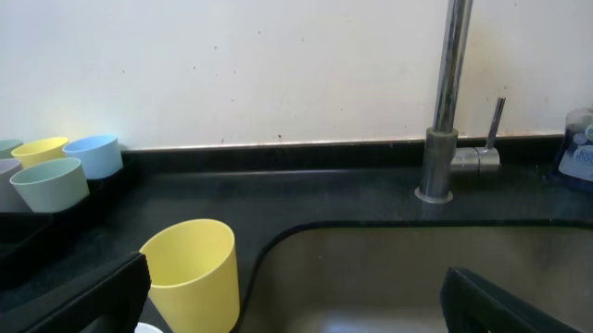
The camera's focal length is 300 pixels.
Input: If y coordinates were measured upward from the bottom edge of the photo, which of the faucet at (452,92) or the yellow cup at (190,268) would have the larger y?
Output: the faucet
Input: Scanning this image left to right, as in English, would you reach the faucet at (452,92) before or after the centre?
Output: after
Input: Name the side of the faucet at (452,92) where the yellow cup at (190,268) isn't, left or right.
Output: right
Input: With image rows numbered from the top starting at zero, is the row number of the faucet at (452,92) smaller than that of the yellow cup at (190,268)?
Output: yes
